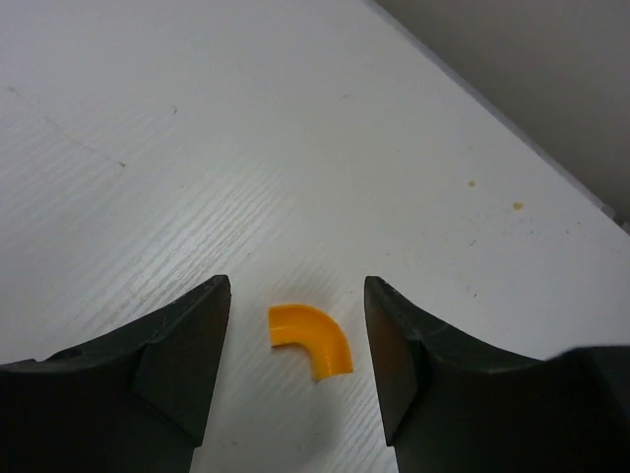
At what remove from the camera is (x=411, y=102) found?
0.222 meters

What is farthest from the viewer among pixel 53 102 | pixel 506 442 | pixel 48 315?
pixel 53 102

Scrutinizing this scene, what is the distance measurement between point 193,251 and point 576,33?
9.60 inches

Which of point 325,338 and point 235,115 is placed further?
point 235,115

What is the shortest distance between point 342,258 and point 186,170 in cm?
8.2

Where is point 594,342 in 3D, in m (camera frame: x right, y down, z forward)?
(0.150, 0.054, 0.206)

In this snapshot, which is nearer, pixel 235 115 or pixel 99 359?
pixel 99 359

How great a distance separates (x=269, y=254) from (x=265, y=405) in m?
0.063

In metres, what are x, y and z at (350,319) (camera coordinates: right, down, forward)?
(0.015, 0.035, 0.175)

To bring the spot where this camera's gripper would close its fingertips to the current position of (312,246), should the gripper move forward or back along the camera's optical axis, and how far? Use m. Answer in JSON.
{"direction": "forward", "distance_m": 0.031}

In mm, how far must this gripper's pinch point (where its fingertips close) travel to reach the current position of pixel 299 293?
24

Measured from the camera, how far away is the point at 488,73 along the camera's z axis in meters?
0.250

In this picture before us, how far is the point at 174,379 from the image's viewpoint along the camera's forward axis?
0.296 ft

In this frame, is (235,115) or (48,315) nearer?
(48,315)

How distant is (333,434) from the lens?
0.159 metres

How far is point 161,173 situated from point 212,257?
1.75 inches

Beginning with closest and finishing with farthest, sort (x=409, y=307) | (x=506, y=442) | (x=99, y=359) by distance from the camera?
(x=506, y=442)
(x=99, y=359)
(x=409, y=307)

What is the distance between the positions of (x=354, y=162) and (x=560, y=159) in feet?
0.502

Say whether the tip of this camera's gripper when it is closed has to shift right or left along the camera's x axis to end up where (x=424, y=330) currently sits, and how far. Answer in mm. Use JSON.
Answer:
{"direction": "right", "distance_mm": 31}

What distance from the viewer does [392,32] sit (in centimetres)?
23.5

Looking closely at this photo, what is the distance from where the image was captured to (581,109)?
238mm

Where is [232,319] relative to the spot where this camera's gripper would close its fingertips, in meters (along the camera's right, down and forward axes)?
(-0.030, 0.016, 0.012)

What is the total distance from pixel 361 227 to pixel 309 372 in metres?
0.073

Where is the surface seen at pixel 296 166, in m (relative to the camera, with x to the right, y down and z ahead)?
(-0.010, -0.037, 0.190)

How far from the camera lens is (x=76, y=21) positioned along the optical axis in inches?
7.19

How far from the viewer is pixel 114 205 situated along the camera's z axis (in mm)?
163

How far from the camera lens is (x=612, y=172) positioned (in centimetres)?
24.6
